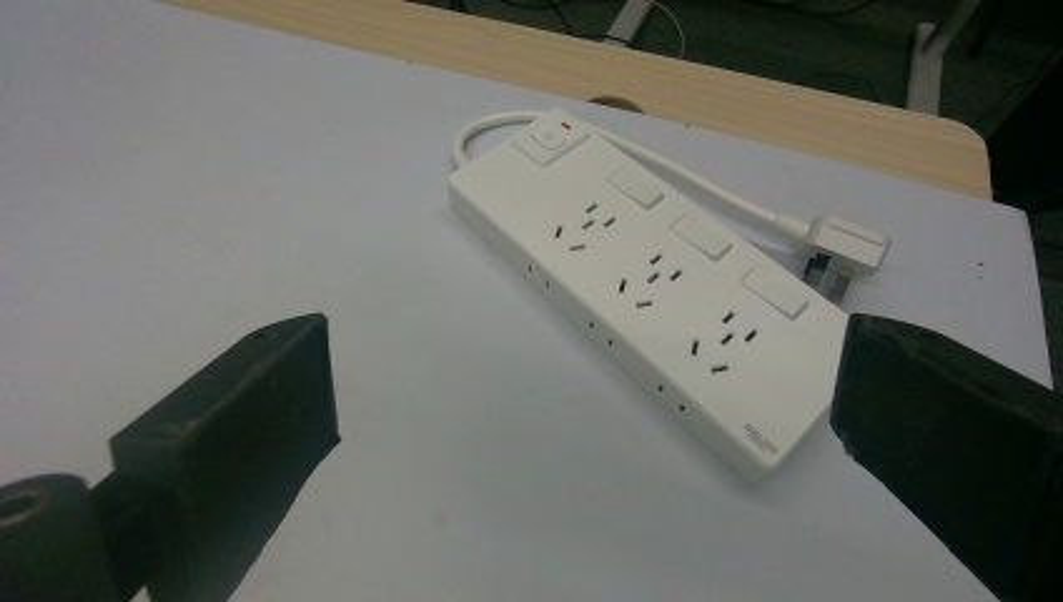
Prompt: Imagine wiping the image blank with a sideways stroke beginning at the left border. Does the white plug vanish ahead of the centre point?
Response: no

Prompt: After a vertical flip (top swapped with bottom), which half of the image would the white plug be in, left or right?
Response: right

